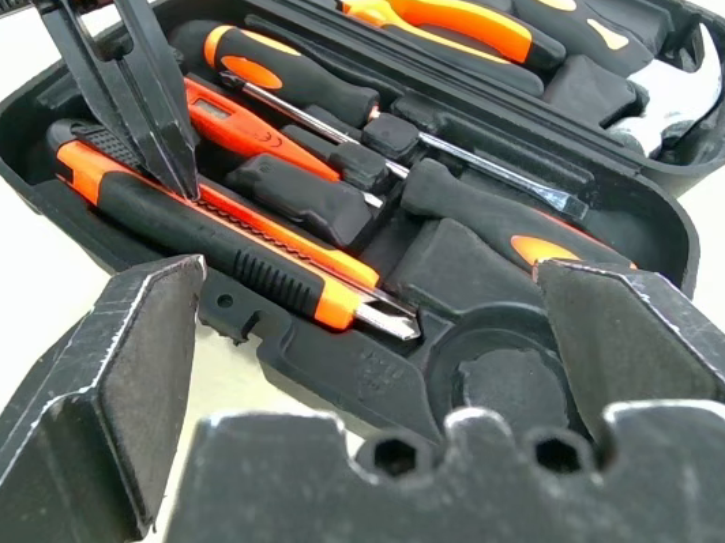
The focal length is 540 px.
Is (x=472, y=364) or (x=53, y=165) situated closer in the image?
(x=472, y=364)

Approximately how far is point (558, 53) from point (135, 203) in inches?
8.10

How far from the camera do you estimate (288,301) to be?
0.568 ft

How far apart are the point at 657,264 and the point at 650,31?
5.91 inches

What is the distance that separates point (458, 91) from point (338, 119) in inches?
2.05

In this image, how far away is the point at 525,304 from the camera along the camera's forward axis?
0.18 meters

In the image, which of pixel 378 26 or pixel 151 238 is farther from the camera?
pixel 378 26

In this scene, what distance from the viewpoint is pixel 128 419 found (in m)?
0.06

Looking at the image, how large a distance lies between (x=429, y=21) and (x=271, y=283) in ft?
0.57

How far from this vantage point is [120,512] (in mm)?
65

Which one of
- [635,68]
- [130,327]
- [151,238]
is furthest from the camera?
[635,68]

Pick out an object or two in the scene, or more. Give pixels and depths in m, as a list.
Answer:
- utility knife (225, 241): 0.176 m

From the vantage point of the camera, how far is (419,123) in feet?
0.74

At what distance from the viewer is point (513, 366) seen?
0.550 feet

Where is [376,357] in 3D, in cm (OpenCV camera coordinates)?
(0.4, 2.5, 16.1)

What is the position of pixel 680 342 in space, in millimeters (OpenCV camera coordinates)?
(37, 8, 64)

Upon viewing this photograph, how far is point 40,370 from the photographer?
0.193 ft

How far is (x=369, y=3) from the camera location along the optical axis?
0.843ft
